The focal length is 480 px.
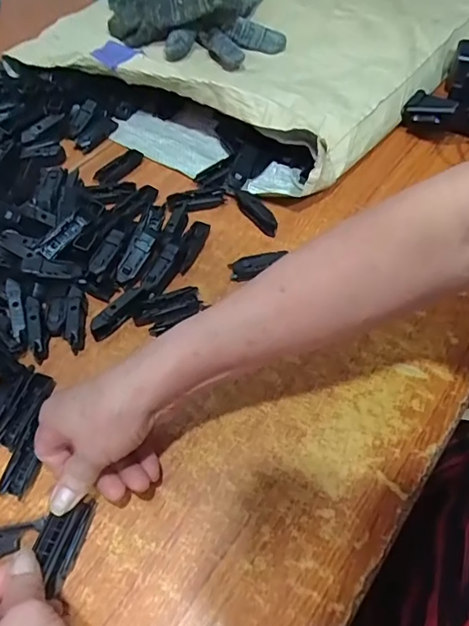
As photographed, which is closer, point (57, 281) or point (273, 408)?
point (273, 408)

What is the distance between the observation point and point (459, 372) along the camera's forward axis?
422mm

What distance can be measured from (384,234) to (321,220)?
0.793 feet

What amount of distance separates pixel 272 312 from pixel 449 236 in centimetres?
11.3

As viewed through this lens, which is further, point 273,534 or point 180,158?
point 180,158

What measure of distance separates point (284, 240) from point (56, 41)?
1.403ft

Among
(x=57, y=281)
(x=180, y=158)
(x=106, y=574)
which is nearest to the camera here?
(x=106, y=574)

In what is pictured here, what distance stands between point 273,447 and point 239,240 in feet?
0.744

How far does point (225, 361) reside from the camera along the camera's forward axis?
1.027ft

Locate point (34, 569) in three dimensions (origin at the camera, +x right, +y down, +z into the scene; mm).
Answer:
(-129, 165, 307)

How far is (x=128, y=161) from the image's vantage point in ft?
1.901

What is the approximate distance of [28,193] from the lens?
530 mm

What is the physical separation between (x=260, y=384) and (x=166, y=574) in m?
0.163

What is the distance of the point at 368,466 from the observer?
14.92 inches

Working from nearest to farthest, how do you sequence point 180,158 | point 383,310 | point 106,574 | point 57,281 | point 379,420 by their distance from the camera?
1. point 383,310
2. point 106,574
3. point 379,420
4. point 57,281
5. point 180,158

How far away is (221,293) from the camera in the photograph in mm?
476

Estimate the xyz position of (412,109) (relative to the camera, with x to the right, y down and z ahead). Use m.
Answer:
(0.214, -0.244, 0.579)

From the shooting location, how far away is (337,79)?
0.598m

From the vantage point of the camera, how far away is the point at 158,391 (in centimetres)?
30.9

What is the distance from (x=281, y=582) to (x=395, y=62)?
59.7cm

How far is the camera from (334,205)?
0.531 meters

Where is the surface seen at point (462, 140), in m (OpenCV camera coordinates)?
(0.276, -0.209, 0.588)

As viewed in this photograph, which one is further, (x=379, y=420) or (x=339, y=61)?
(x=339, y=61)
